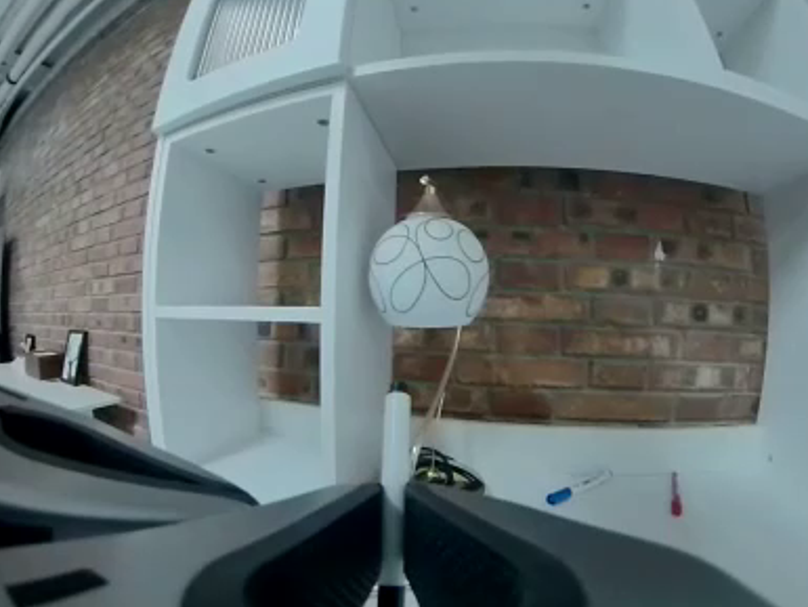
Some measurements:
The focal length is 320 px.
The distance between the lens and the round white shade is 29 centimetres.
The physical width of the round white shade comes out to 12 centimetres.
